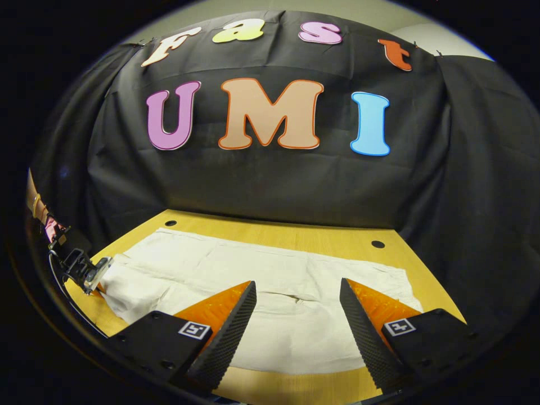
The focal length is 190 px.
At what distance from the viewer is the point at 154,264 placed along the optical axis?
0.404m

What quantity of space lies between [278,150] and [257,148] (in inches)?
2.75

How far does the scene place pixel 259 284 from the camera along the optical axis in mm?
380

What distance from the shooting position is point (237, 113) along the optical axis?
0.522 m

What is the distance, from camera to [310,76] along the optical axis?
469 millimetres

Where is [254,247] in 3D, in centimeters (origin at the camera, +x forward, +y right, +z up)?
(53.8, -5.0, -15.5)

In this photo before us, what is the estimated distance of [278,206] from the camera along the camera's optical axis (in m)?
0.653

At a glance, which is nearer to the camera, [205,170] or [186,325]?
[186,325]

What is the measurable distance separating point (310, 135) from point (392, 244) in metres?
0.546

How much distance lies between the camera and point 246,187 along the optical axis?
635 mm

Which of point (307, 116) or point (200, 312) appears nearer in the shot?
point (200, 312)

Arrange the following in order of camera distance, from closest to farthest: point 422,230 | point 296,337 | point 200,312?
point 200,312 → point 296,337 → point 422,230

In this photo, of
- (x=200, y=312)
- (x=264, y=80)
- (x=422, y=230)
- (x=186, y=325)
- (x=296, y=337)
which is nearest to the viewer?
(x=186, y=325)

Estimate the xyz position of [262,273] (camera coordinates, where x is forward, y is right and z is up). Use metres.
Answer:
(0.423, -0.024, -0.200)

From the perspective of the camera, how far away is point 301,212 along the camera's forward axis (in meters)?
0.657

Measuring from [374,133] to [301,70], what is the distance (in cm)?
37.2

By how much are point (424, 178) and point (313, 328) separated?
740mm

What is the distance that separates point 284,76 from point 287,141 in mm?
280

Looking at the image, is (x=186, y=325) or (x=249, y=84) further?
(x=249, y=84)

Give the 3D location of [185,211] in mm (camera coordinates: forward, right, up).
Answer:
(739, -376, -41)

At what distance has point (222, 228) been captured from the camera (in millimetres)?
647

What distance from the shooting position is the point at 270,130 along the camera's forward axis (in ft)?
1.775

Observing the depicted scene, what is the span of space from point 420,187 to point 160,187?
112.4 cm
